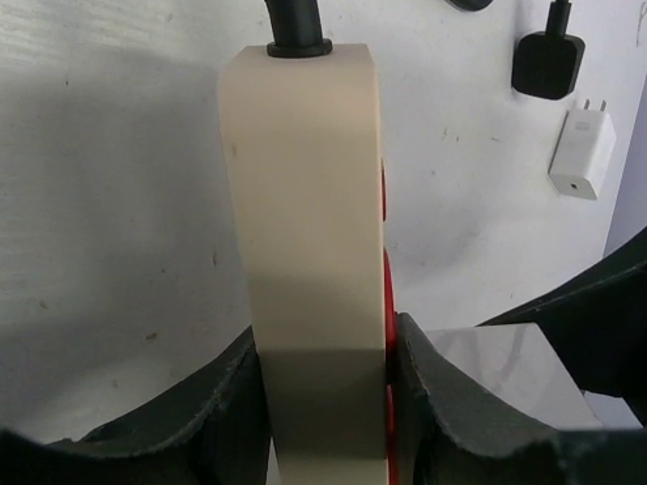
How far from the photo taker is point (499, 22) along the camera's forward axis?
0.269 meters

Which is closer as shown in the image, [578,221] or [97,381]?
[97,381]

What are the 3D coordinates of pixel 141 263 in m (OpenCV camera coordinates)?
(-0.050, 0.006, 0.146)

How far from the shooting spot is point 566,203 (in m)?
0.433

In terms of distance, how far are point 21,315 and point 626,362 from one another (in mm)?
204

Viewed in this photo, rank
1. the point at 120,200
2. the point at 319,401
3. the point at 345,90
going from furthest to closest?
the point at 120,200 > the point at 319,401 > the point at 345,90

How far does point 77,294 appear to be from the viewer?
0.439 feet

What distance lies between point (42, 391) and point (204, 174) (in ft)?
0.232

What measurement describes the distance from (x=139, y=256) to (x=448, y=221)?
0.588ft

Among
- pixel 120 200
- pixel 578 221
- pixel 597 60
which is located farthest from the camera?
pixel 578 221

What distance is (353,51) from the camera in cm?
9.4

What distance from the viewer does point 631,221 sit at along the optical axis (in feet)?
2.093

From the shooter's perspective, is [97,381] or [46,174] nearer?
[46,174]

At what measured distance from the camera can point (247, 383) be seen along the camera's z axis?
103mm

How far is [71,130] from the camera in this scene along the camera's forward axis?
4.88 inches

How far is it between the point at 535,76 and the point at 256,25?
0.643 feet

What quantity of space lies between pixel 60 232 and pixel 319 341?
70 millimetres

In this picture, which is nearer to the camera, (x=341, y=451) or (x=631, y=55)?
(x=341, y=451)

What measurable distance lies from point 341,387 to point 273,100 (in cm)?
6.3

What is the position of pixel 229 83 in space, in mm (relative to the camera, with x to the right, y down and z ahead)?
(-16, -27, 86)

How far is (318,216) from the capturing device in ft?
0.309

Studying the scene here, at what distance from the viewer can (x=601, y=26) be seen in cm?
40.2

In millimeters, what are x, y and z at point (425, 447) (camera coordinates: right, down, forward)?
(16, 31, 77)
